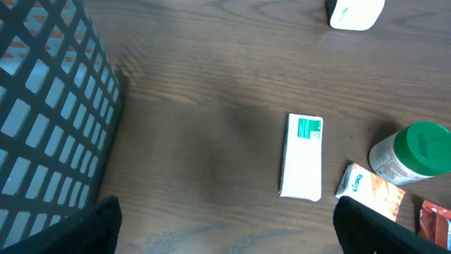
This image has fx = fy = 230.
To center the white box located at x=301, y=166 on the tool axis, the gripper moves 10 centimetres to the right and 12 centimetres down.
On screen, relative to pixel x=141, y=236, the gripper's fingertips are higher.
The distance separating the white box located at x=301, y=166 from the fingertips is 24 centimetres.
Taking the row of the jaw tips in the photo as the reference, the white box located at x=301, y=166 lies above it.
